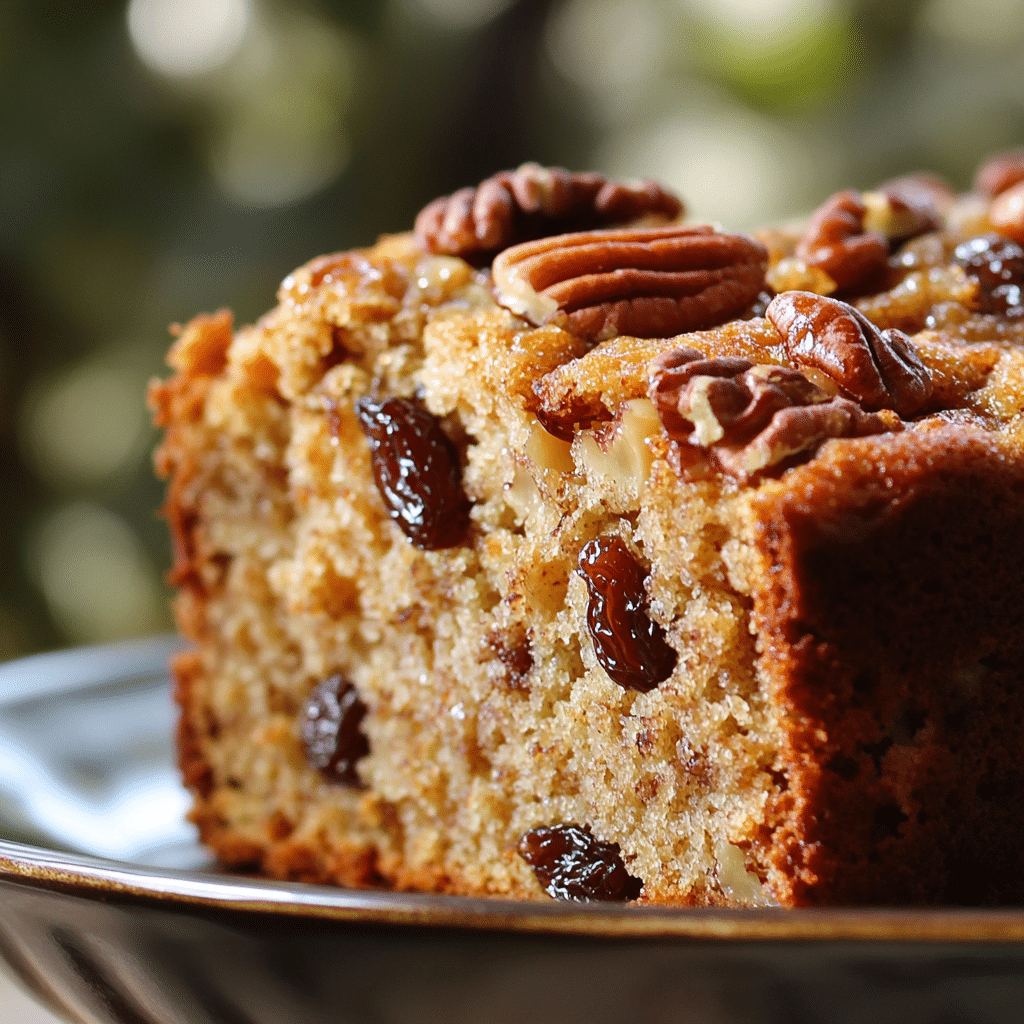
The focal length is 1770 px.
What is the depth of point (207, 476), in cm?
22.9
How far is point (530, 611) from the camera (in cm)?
18.9
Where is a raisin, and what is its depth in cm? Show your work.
Location: (623, 616)
Endpoints: (596, 539), (647, 690)
Size in pixels = √((647 − 596)² + (690 − 539)²) = 159 px
Physical size ≈ 1.6 cm
Distance = focal length × physical size / size in pixels = 1770 × 1.6 / 159 = 17.8 cm
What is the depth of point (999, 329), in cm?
19.7
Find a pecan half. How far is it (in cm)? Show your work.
Location: (632, 280)
Endpoints: (495, 286), (763, 275)
Size in pixels = √((763 − 495)² + (286 − 275)²) = 268 px
Physical size ≈ 2.9 cm
Distance = focal length × physical size / size in pixels = 1770 × 2.9 / 268 = 19.2 cm
